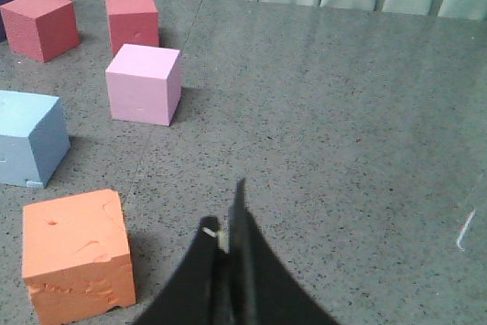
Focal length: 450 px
Which way should the block near (16, 141) slide to get closer to the centre of the photo, right or left?
right
Hooking the orange cube near (77, 274) and towing it leftward across the picture would take it which way, toward the centre or away from the centre?
away from the centre
A scan reads the image's pixels row by row starting from the top. Which does it reach first, the block near (16, 141) or the orange cube near (77, 274)?
the block
If the block near (16, 141) were knocked straight sideways toward the farther of the photo's left and right edges, which edge would it head for, left or right?
right
Which side, right or left, should the arm veer to avoid clipping the orange cube near (77, 274)?
right
